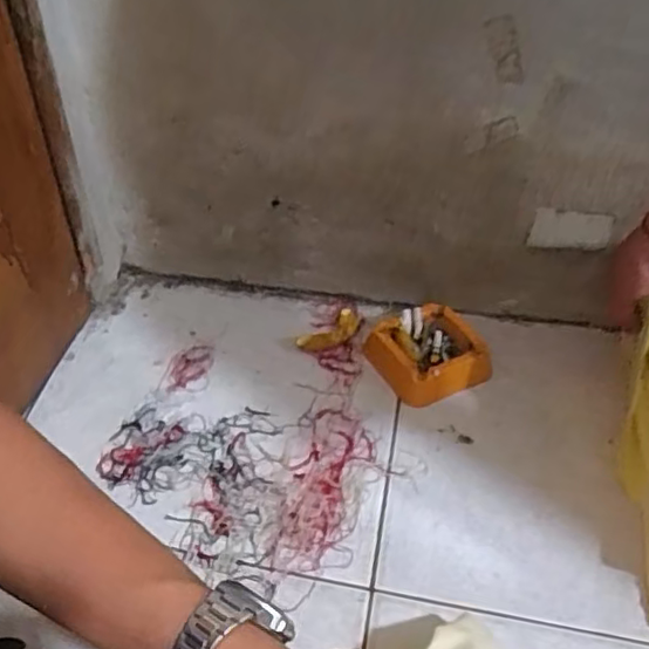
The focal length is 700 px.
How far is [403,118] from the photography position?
0.723 m

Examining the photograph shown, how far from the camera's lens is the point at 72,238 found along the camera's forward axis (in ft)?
2.523

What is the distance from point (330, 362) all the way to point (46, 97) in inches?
15.35

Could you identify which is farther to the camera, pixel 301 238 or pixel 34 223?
pixel 301 238

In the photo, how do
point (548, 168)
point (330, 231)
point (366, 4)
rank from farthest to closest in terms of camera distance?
point (330, 231) → point (548, 168) → point (366, 4)

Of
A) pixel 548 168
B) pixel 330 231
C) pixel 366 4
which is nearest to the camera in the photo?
pixel 366 4

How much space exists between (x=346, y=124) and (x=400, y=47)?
9.0cm

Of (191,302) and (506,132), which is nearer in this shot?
(506,132)

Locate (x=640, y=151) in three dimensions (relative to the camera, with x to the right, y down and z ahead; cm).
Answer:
(27.9, -14.8, 69.6)

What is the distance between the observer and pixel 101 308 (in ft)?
2.766

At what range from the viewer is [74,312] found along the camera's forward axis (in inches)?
31.26

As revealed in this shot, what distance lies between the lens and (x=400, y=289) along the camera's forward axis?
0.858 m

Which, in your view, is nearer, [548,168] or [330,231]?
[548,168]

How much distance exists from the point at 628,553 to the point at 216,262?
552 millimetres

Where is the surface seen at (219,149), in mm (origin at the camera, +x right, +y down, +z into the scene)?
(-117, -181, 776)

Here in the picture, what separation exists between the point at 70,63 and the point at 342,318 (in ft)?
1.267

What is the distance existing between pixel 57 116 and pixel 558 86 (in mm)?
465

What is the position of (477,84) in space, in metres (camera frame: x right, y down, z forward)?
(0.132, -0.207, 0.686)

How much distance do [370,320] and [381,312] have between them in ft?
0.066

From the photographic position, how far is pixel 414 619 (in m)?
0.583

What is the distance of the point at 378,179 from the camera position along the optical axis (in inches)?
30.37

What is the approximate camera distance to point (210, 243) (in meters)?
0.858

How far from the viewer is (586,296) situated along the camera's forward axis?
31.88 inches
